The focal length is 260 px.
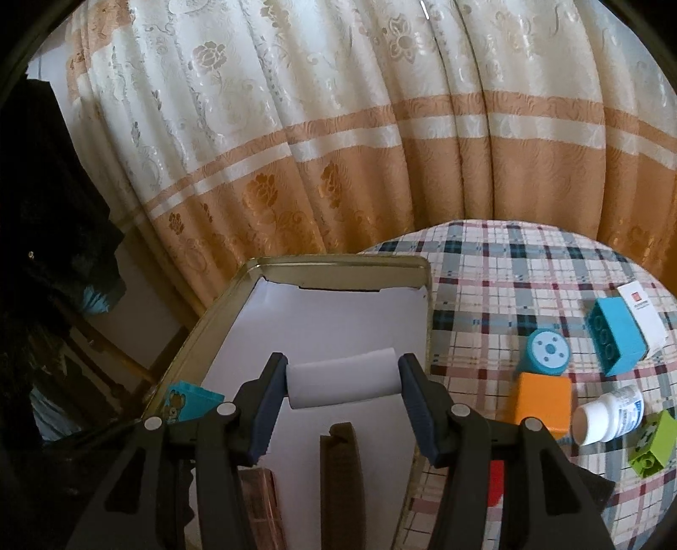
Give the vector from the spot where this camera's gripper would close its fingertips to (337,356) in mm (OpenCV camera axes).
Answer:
(-5, 18, 84)

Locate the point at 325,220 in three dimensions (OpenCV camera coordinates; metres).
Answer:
(-0.028, -0.124, 0.444)

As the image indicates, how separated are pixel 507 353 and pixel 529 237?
173 mm

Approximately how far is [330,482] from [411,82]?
0.441 meters

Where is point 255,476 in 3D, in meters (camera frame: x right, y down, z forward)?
(-0.056, 0.120, 0.131)

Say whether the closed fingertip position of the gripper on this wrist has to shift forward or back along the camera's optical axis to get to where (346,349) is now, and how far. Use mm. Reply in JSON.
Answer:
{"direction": "forward", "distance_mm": 88}

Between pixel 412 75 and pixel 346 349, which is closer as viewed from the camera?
pixel 346 349

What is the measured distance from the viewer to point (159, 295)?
1056 millimetres

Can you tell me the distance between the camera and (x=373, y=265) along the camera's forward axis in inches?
9.66

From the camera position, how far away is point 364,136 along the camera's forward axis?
14.29 inches

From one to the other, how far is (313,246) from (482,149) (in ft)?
1.491

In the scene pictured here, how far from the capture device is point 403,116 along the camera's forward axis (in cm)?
31.2

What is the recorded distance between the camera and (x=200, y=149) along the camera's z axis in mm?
481

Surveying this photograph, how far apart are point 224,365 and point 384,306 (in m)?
0.163

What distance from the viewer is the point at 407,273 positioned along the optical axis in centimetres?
23.6

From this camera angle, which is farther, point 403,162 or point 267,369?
point 403,162

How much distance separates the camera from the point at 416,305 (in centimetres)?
23.0

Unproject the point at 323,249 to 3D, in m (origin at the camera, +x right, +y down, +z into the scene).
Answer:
(-0.045, -0.107, 0.660)

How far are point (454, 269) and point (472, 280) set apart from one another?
0.99 inches

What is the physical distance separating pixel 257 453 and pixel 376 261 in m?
0.201

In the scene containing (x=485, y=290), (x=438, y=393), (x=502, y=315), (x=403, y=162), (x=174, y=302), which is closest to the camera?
(x=438, y=393)

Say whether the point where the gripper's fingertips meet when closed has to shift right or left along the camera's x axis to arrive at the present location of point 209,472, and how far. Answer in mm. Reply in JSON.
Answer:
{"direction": "left", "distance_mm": 34}

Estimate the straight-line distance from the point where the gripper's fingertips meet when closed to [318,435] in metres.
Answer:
0.076

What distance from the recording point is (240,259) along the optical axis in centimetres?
67.0

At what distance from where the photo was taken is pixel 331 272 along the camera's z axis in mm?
267

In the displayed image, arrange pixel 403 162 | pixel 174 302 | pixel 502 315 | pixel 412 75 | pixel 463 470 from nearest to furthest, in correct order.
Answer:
pixel 463 470, pixel 502 315, pixel 412 75, pixel 403 162, pixel 174 302
